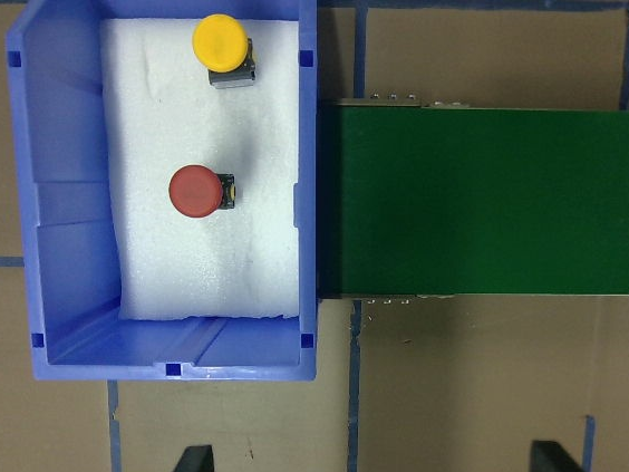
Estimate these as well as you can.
If y grows downward from the top of the photo, does the yellow button at (219, 36) have a smaller y than the red cap at (194, 189)? -> Yes.
Would tapping the yellow button at (219, 36) from the right move it closer to the middle of the image? -> No.
